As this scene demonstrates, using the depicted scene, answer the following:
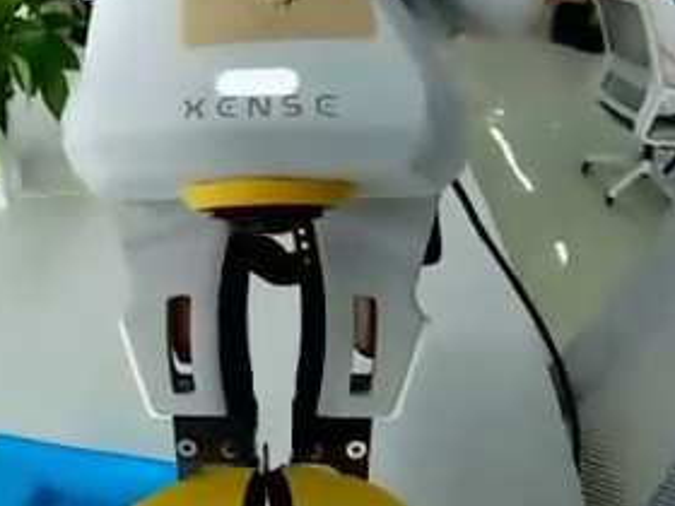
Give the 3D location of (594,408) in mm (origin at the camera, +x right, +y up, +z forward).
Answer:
(170, -100, 292)

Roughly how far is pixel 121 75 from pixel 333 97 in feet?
0.091

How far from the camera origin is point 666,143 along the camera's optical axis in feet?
5.624

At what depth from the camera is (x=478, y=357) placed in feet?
1.115

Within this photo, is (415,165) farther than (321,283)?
No

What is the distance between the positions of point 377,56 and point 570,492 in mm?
281

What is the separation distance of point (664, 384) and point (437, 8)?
0.894 feet

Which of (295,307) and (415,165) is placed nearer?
(415,165)

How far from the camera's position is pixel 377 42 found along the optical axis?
6.1 cm

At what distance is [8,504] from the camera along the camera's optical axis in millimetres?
212

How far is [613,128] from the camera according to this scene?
8.841 feet

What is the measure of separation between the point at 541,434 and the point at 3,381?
14.78 inches

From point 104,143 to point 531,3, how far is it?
66 millimetres

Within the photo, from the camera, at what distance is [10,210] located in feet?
1.744

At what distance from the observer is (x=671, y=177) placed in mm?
2025

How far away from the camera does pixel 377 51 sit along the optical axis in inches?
2.39

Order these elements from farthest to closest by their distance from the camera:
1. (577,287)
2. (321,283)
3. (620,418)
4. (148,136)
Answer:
1. (577,287)
2. (620,418)
3. (321,283)
4. (148,136)

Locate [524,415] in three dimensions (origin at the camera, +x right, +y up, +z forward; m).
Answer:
(0.121, -0.102, 0.297)

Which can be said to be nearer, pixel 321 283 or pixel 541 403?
pixel 321 283

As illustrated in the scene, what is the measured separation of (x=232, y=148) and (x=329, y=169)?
0.013m

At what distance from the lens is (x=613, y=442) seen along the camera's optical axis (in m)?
0.270

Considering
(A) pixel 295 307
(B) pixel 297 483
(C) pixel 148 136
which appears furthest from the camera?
(A) pixel 295 307

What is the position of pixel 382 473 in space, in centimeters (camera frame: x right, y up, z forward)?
(2.8, -12.4, 26.9)
